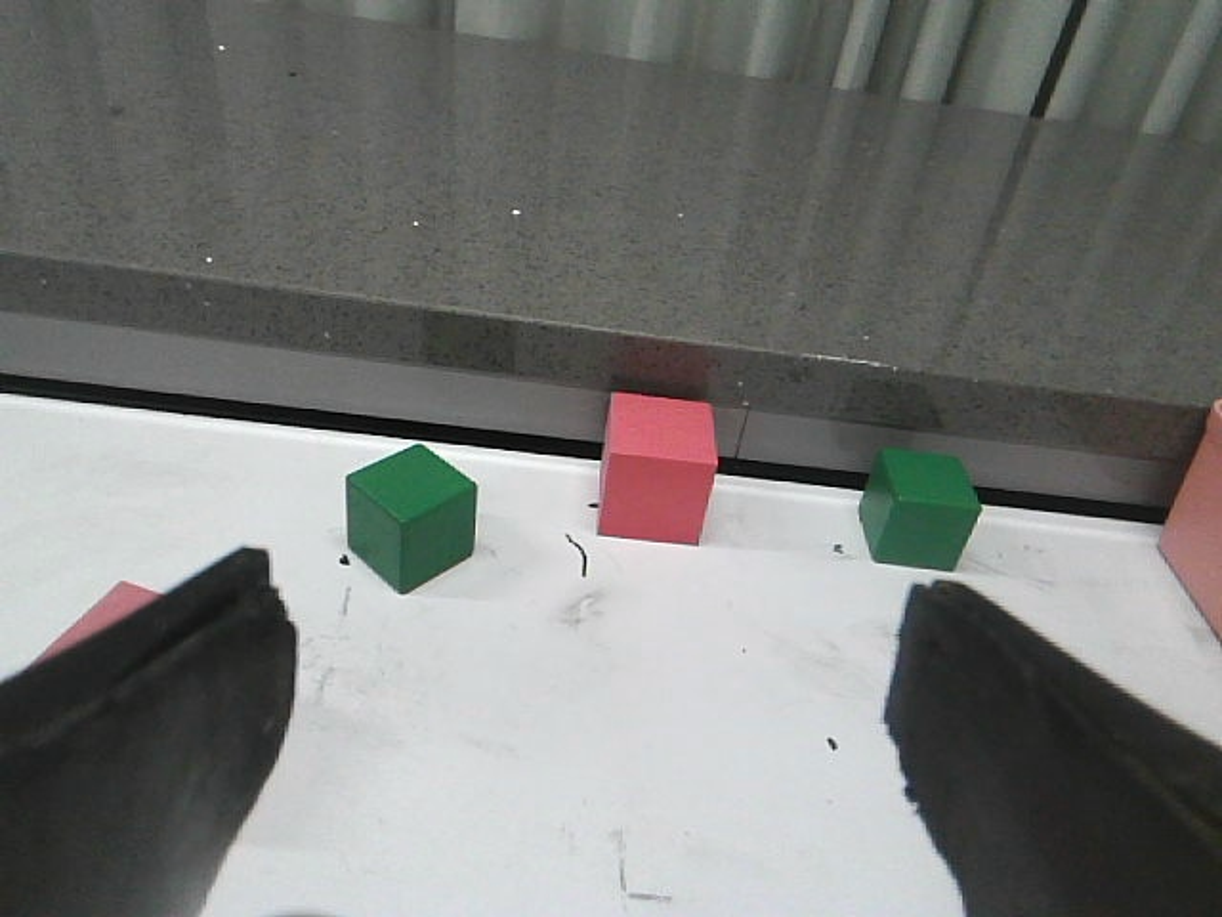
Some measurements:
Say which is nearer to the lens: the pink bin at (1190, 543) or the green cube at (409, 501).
The green cube.
